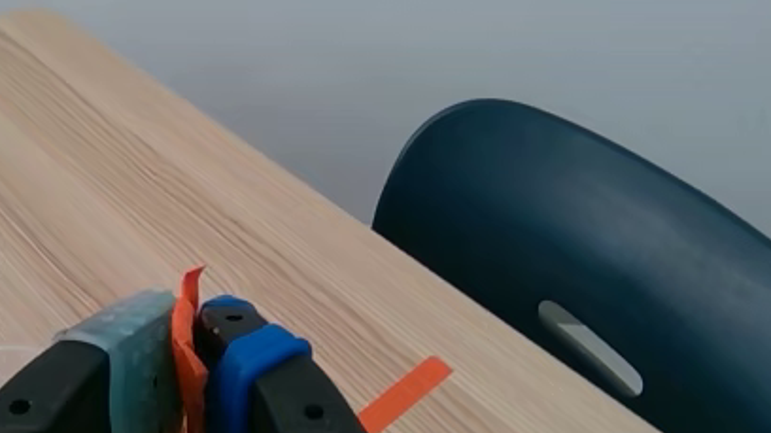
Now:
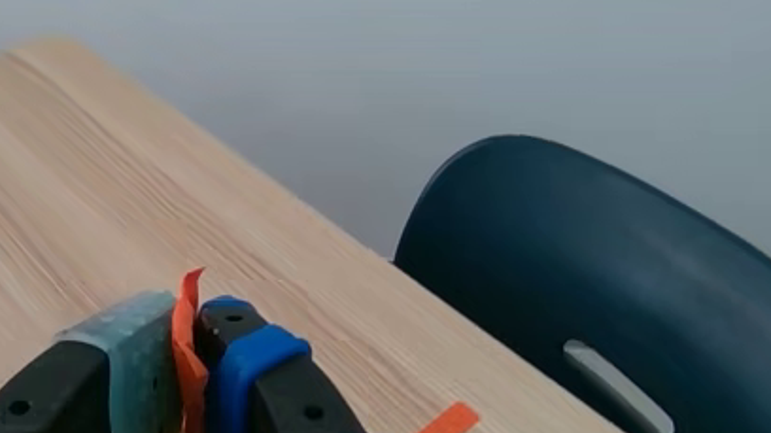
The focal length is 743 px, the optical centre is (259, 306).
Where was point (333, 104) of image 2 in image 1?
[314, 78]
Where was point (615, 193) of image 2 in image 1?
[585, 154]
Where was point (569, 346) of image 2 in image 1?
[544, 307]
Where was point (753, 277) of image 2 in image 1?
[717, 232]
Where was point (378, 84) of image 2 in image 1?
[359, 57]
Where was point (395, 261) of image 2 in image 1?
[375, 226]
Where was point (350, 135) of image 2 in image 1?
[332, 109]
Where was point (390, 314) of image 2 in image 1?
[366, 275]
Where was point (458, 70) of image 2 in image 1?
[437, 43]
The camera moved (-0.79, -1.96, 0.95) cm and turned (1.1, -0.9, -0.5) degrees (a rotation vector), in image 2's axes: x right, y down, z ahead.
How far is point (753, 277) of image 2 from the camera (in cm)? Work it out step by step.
In image 1: (717, 232)
Lens distortion: too large to triangulate
Estimated depth ~ 51.1 cm
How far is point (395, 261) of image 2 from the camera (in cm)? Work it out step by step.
In image 1: (375, 226)
Lens distortion: small
Corrected for the turn = (375, 226) rotated by (-1.1, 0.9, 0.5) degrees = (387, 241)
Parallax in y = 241 - 261 = -20 px
Pixels from centre = 241 - 306 = -65 px
Depth = (focal length * move down - pixels from centre * move ahead) / parallax = (743 * (-1.96) - (-65) * 0.95) / (-20) = (-1456.28 - (-61.75)) / (-20) = -1394.53 / (-20) = 69.7 cm
